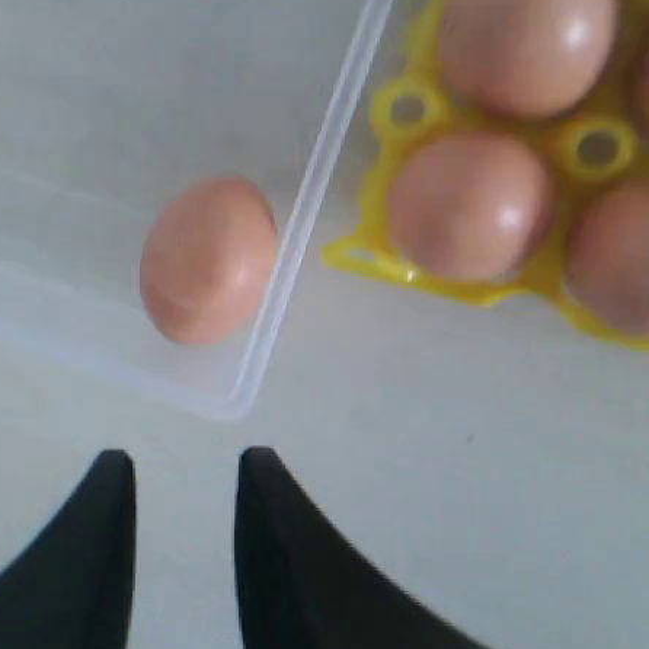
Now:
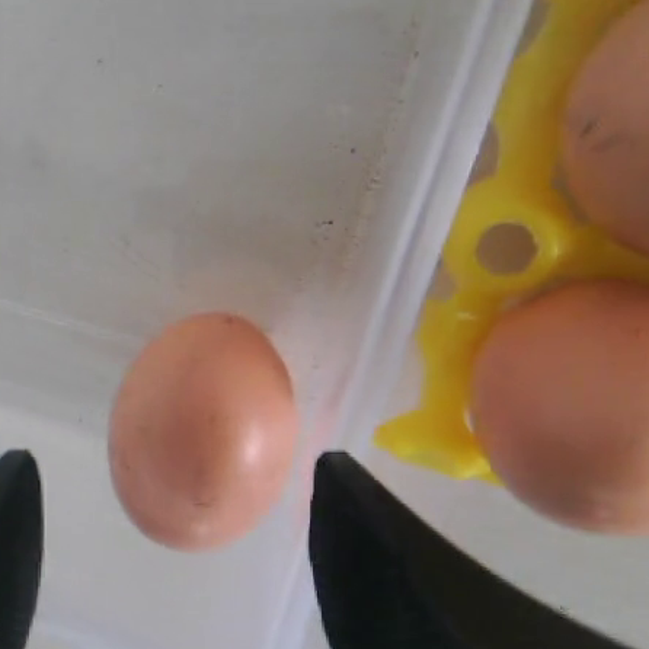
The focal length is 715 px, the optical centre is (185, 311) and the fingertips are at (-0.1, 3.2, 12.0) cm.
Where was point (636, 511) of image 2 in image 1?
[465, 235]
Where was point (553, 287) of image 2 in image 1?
[437, 137]
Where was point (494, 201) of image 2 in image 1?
[404, 84]
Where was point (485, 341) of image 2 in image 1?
[399, 172]
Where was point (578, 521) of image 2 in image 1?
[439, 265]
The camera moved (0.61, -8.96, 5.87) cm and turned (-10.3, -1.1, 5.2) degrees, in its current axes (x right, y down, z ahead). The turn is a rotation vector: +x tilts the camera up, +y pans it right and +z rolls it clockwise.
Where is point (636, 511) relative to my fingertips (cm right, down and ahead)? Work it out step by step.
Same point in image 1: (465, 235)
Lens distortion: small
With the camera's turn undone = (465, 235) rotated by (10.3, 1.1, -5.2) degrees = (478, 73)
Disparity in y = 73 − 511 = -438 px
Pixels from centre = 73 − 311 = -238 px
Depth = (focal length × move down − pixels from centre × move ahead) / disparity = (715 × (-8.96) − (-238) × 5.87) / (-438) = (-6406.4 − (-1397.06)) / (-438) = -5009.34 / (-438) = 11.4 cm
Right of the camera = (x − centre x) × depth / focal length = (636 − 185) × 11.4 / 715 = 7.2 cm
Down from the camera = (y − centre y) × depth / focal length = (511 − 311) × 11.4 / 715 = 3.2 cm
Offset = (right, down, depth) − fingertips = (7.2, 3.2, 11.4) − (-0.1, 3.2, 12.0) = (7.3, 0.0, -0.6) cm
Between the fingers? no
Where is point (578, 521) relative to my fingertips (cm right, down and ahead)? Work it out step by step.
Same point in image 1: (439, 265)
Lens distortion: small
With the camera's turn undone = (439, 265) rotated by (10.3, 1.1, -5.2) degrees = (451, 108)
Disparity in y = 108 − 521 = -413 px
Pixels from centre = 108 − 311 = -203 px
Depth = (focal length × move down − pixels from centre × move ahead) / disparity = (715 × (-8.96) − (-203) × 5.87) / (-413) = (-6406.4 − (-1191.61)) / (-413) = -5214.79 / (-413) = 12.6 cm
Right of the camera = (x − centre x) × depth / focal length = (578 − 185) × 12.6 / 715 = 6.9 cm
Down from the camera = (y − centre y) × depth / focal length = (521 − 311) × 12.6 / 715 = 3.7 cm
Offset = (right, down, depth) − fingertips = (6.9, 3.7, 12.6) − (-0.1, 3.2, 12.0) = (7.0, 0.5, 0.6) cm
Between the fingers? no
